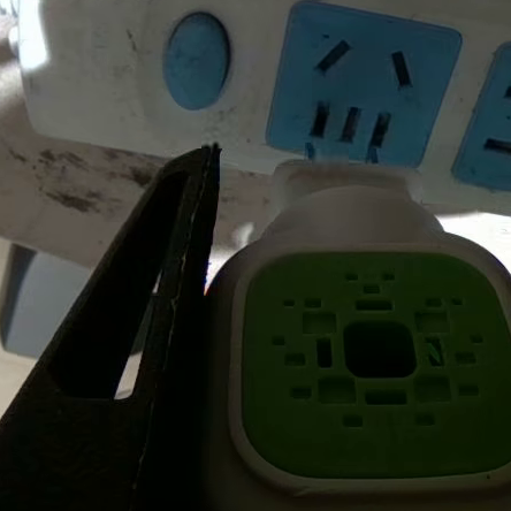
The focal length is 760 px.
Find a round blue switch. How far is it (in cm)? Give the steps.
Pixel: (197, 54)
Edges: (189, 108), (203, 12)
Apparent size = √((203 - 189)² + (108 - 12)²) = 97 px
Real size ≈ 2.0 cm
Depth = focal length × real size / apparent size = 760 × 2.0 / 97 = 15.7 cm
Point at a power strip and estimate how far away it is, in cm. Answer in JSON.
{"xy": [283, 35], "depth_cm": 14.9}
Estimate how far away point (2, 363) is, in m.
1.388
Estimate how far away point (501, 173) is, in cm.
16.6
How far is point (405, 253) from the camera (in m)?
0.100
